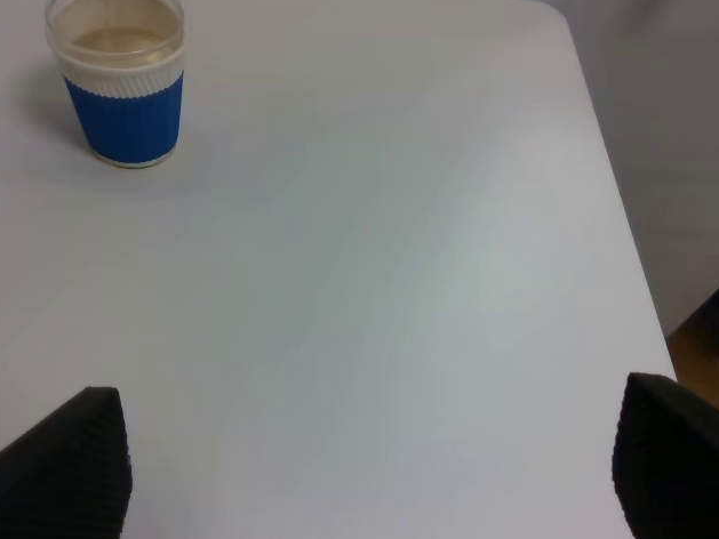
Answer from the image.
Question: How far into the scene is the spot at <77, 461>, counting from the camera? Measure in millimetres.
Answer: 98

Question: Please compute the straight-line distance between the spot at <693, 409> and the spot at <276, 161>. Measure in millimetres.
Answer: 313

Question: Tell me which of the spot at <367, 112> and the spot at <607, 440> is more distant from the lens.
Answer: spot at <367, 112>

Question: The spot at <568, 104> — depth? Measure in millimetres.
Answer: 477

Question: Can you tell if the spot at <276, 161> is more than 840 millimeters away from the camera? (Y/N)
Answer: N

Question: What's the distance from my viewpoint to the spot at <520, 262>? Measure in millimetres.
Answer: 377

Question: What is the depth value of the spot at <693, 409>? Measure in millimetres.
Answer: 104

